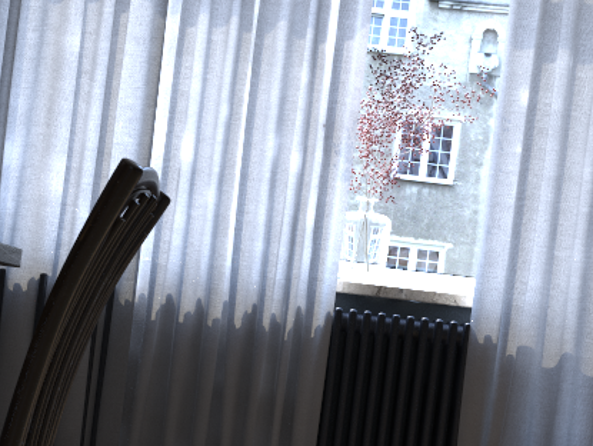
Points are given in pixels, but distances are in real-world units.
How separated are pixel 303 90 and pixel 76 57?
0.76 metres

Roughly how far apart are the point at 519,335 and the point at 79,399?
1.42 metres

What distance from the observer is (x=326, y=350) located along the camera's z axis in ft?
13.4

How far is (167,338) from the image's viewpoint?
160 inches

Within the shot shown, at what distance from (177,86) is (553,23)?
1.19 m

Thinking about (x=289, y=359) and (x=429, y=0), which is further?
(x=429, y=0)

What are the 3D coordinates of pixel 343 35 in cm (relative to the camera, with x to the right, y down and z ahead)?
(14, -59, 411)

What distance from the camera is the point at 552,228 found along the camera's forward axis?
407 cm

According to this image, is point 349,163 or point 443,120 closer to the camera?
point 349,163

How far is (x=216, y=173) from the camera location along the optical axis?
4.12 metres

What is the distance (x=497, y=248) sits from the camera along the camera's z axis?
4.08m

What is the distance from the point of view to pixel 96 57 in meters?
4.19

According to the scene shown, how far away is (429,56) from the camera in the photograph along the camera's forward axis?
4539 mm

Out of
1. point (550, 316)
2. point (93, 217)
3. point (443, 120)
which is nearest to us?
point (93, 217)

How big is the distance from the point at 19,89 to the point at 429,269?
5.02 ft

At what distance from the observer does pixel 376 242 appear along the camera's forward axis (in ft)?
13.9

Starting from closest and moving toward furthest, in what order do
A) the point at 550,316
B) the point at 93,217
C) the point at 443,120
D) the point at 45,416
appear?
the point at 93,217, the point at 45,416, the point at 550,316, the point at 443,120

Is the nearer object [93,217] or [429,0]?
[93,217]

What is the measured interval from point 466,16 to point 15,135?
162 cm

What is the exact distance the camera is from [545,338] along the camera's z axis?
402cm

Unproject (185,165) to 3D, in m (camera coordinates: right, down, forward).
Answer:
(-0.36, -0.19, 4.12)

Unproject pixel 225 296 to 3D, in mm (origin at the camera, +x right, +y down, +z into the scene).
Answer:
(-231, 237, 4085)

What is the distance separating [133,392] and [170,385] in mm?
137
